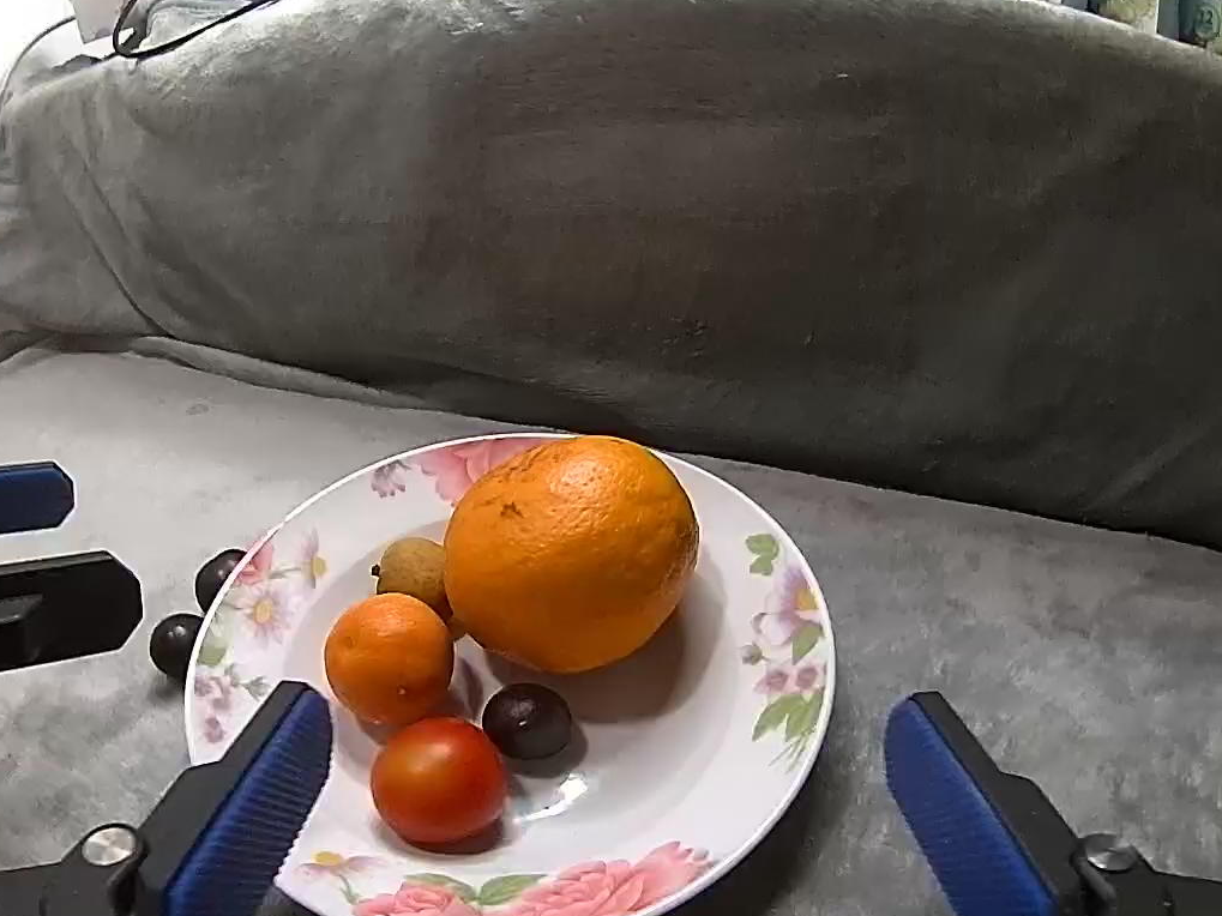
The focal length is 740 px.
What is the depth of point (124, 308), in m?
0.404
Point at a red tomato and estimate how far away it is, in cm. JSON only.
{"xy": [439, 782], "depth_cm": 16.2}
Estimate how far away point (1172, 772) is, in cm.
16.4
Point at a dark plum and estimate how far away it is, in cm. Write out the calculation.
Position in the image: (527, 719)
Endpoints: (502, 687), (557, 757)
Size in the image = √((557 - 502)² + (757 - 687)²) = 89 px
True size ≈ 2.3 cm
Depth = focal length · true size / size in the image = 740 · 2.3 / 89 = 19.1 cm
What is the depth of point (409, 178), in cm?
26.8
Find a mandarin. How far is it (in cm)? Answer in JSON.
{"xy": [390, 658], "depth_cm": 18.3}
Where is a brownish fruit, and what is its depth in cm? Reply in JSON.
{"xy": [407, 564], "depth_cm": 21.9}
